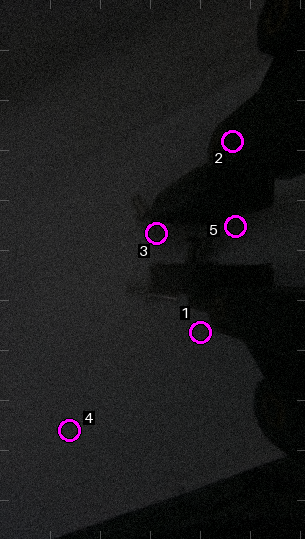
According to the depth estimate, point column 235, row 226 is 114mm from the camera.
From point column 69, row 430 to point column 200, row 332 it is 73mm.
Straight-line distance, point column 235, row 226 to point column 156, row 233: 32mm.
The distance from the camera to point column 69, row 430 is 124mm.
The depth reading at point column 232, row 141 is 63mm.
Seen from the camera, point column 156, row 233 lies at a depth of 117mm.
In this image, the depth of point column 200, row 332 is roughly 117mm.
